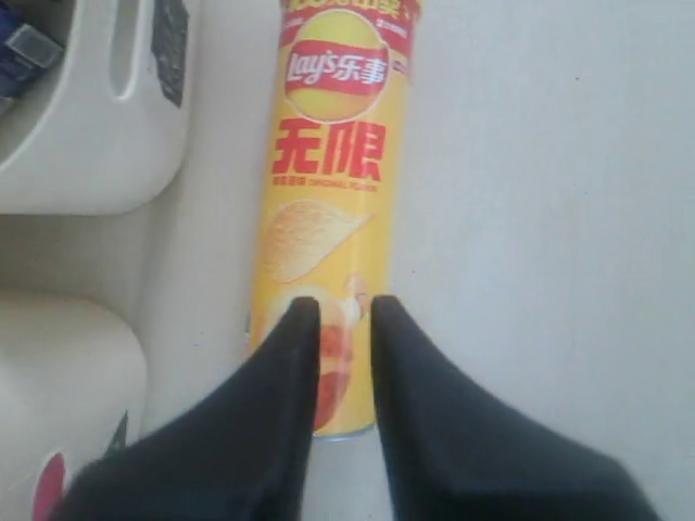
Input: Can you tell how far the spot at (260, 458) is from the camera? No need to be exact.
Output: Maybe 63 mm.
Input: Estimate the camera's range to the spot at (106, 91). No need to be exact.
Output: The depth is 191 mm.
Input: i need the depth for the spot at (487, 208)
No need to be exact.
Output: Its depth is about 304 mm.
Input: In this picture, how far from the camera is the spot at (288, 197)? No need to be exact.
Output: The depth is 211 mm.
Input: Depth reading at the spot at (595, 422)? No need to be exact.
Output: I'd estimate 295 mm.
Input: From this vantage point, how far off is the spot at (54, 413)? No need to be exact.
Output: 202 mm or so.
Input: Does the gap between the lens and the spot at (139, 380) exceed 600 mm? True or false?
Output: false
